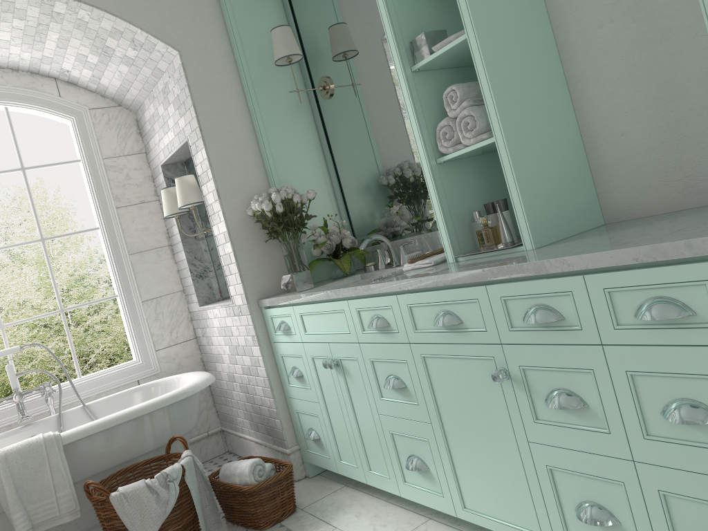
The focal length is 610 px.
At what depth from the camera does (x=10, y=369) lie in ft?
13.0

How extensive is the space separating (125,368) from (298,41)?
264cm

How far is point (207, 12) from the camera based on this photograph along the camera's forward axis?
3896mm

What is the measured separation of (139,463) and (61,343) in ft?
20.7

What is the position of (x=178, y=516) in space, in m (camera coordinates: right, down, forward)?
(-0.86, 1.36, 3.00)

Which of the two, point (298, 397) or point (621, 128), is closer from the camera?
point (621, 128)

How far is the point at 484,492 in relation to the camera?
2.40 m

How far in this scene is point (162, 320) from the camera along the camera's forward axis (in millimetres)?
4669

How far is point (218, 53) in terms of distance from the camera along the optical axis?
3898mm

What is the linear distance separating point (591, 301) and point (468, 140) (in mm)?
939

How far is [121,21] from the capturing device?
362cm

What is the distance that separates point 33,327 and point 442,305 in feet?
26.5

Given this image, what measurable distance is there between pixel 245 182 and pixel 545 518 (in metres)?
2.57

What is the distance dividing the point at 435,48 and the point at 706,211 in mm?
1183

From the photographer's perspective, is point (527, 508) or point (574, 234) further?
point (574, 234)

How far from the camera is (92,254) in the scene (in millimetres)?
9248

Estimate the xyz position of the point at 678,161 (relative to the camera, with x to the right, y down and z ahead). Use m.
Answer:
(1.17, -0.28, 2.21)

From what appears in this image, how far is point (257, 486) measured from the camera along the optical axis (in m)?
3.17

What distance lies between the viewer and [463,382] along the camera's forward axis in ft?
7.70

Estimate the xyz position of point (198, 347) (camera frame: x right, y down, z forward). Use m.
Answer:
(-1.22, 0.84, 4.78)

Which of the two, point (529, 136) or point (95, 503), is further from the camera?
point (95, 503)

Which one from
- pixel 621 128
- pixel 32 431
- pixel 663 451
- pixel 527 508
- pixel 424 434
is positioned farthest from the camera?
pixel 32 431

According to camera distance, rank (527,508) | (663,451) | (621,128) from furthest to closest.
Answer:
(621,128), (527,508), (663,451)
